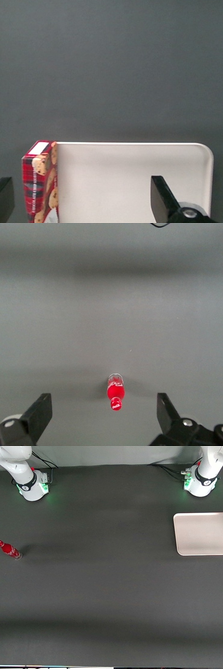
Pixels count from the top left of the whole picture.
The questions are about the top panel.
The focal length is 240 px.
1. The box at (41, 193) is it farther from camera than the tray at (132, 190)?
no
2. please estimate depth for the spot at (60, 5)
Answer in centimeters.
Depth: 43.6 centimeters.
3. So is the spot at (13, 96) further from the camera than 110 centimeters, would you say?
no
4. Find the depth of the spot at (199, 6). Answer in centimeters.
I'd say 43.6 centimeters.
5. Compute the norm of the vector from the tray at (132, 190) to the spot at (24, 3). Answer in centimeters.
Looks like 43.1 centimeters.
